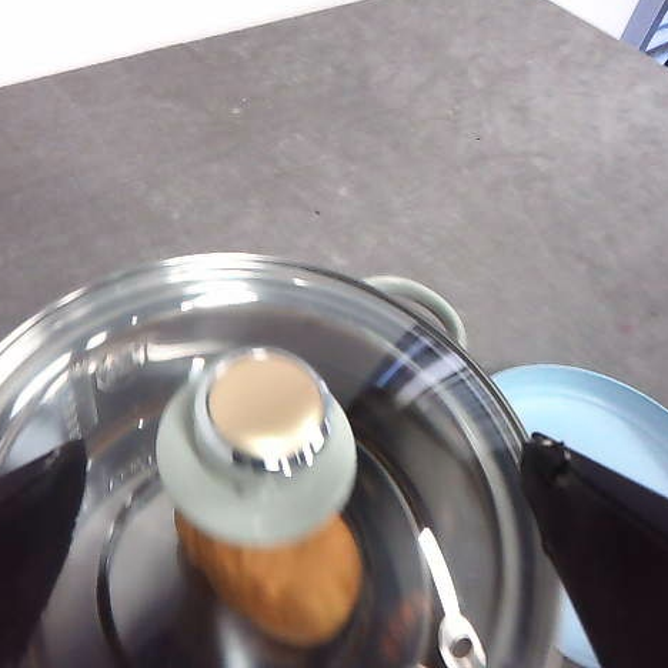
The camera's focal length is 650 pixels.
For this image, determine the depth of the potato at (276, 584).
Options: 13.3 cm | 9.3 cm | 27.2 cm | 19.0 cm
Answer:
27.2 cm
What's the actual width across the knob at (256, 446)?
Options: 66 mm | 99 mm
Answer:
66 mm
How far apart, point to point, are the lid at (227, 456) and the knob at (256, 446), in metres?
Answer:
0.010 m
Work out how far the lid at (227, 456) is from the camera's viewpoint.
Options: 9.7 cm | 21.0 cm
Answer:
21.0 cm
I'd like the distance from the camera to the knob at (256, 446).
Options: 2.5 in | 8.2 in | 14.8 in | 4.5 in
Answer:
8.2 in
